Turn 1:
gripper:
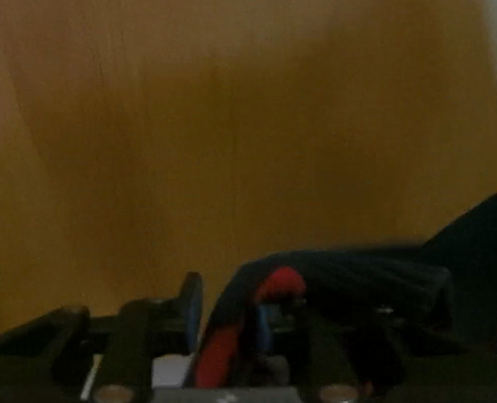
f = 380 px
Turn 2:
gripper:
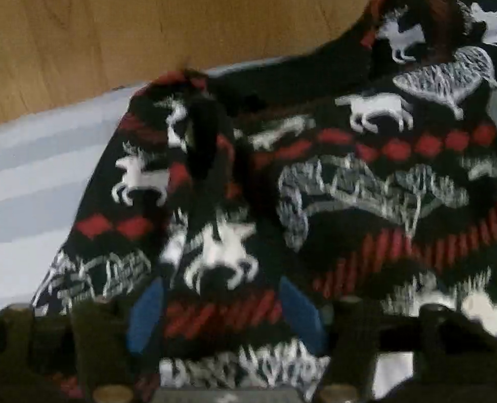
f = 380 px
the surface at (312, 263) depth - 8.7 inches
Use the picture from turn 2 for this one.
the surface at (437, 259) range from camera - 8.3 inches
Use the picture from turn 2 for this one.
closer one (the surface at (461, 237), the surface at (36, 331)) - the surface at (36, 331)
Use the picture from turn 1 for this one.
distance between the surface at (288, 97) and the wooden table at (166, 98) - 4.6 inches
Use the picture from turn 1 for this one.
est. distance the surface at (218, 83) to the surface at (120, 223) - 6.9 inches
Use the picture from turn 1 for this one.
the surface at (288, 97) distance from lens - 14.3 inches
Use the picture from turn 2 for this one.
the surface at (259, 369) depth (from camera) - 6.8 inches
